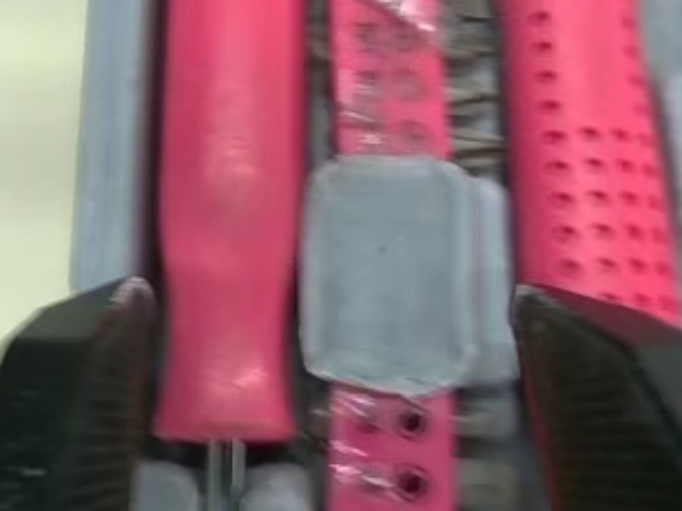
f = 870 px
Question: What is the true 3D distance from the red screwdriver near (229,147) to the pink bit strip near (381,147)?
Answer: 0.021 m

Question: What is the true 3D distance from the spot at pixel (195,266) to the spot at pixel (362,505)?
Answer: 0.038 m

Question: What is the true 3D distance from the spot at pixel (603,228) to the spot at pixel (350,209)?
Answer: 0.033 m

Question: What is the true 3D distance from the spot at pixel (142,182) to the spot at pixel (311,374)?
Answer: 0.037 m

